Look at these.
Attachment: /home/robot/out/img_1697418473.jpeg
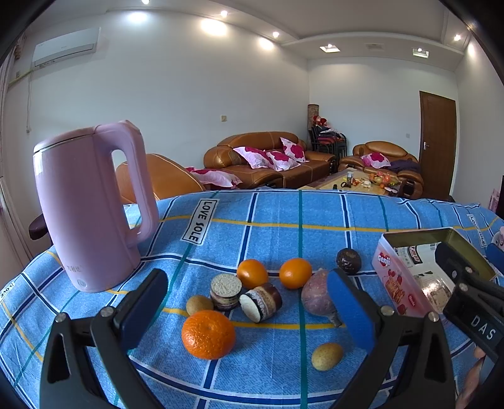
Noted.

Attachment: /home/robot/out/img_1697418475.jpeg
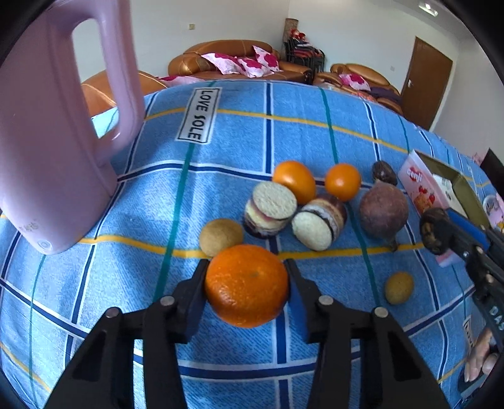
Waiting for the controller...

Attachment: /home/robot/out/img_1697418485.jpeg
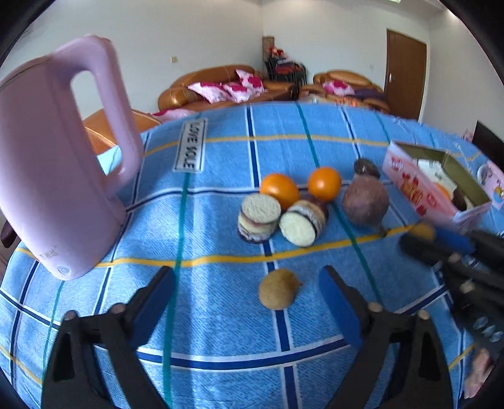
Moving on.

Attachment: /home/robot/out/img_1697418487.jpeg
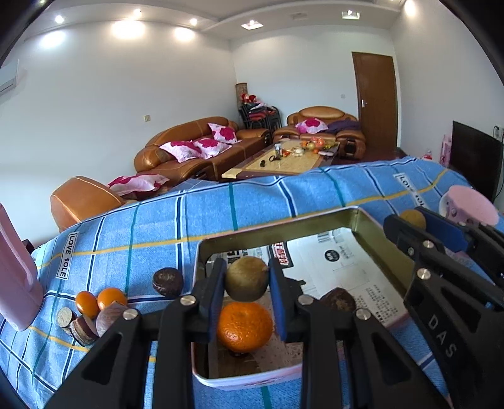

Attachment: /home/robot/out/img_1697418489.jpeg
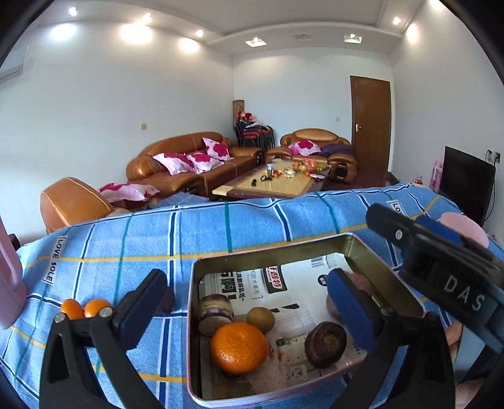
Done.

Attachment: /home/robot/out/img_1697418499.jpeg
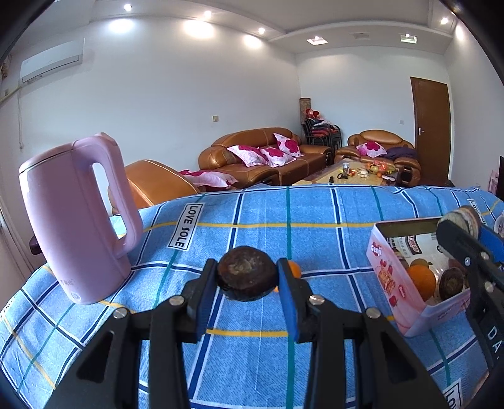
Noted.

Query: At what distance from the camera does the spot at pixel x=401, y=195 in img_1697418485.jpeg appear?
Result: About 7.5 inches
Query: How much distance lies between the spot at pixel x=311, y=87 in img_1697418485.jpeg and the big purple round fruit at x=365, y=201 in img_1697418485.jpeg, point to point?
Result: About 135.0 inches
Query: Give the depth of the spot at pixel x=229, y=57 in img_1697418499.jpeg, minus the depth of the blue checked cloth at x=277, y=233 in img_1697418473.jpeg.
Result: 78.3 inches
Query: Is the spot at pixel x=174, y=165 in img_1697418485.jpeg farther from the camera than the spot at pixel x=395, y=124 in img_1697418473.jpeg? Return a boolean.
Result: False
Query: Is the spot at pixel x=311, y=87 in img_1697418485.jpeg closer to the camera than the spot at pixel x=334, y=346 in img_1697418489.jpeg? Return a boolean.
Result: False
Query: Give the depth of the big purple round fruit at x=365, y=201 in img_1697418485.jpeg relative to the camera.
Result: About 5.5 inches
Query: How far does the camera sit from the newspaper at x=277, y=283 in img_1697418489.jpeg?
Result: About 8.5 inches
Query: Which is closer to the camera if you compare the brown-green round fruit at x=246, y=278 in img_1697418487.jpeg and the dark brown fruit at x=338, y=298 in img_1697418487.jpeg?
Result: The brown-green round fruit
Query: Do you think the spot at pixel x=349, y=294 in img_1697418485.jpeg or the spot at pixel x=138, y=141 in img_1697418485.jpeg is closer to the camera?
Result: The spot at pixel x=349, y=294 in img_1697418485.jpeg
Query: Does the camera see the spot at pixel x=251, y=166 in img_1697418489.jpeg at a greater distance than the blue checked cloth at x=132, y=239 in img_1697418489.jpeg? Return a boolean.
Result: True
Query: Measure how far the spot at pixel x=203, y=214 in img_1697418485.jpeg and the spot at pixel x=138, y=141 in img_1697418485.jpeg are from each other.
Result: About 3.8 inches
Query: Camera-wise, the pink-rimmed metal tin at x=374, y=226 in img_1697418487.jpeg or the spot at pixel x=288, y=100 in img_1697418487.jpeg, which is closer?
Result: The pink-rimmed metal tin at x=374, y=226 in img_1697418487.jpeg
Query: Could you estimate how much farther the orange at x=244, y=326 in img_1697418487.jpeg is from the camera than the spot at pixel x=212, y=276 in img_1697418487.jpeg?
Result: About 1.2 inches
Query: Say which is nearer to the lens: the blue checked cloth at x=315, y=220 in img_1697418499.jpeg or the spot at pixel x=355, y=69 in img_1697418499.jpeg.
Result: The blue checked cloth at x=315, y=220 in img_1697418499.jpeg
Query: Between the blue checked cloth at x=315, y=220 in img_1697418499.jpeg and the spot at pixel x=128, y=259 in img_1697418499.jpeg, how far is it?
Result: About 12.0 inches
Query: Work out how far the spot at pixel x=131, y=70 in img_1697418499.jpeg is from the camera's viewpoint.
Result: About 56.4 inches
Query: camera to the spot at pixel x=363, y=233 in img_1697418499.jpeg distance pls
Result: About 9.8 inches
